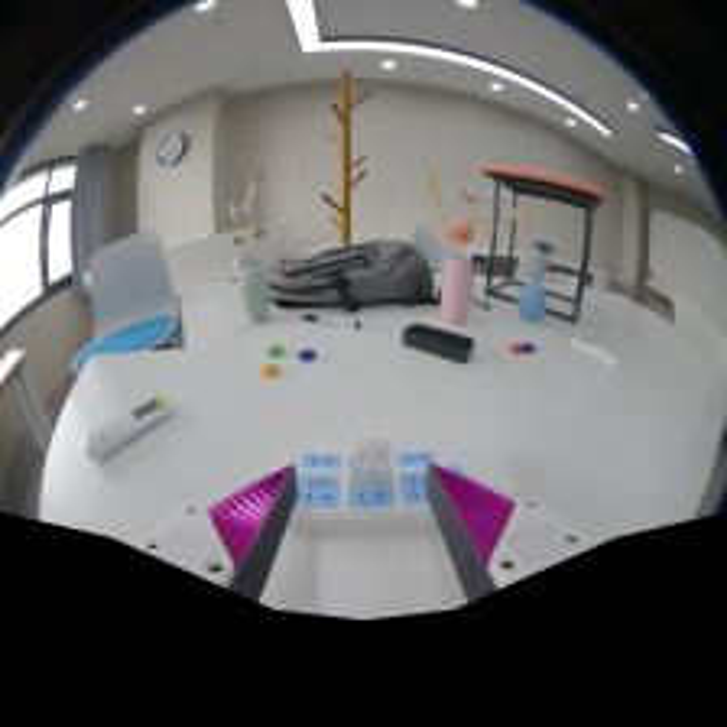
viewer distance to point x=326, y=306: 75.9 cm.
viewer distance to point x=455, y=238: 54.3 cm.
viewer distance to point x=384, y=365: 48.3 cm.
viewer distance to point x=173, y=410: 34.8 cm.
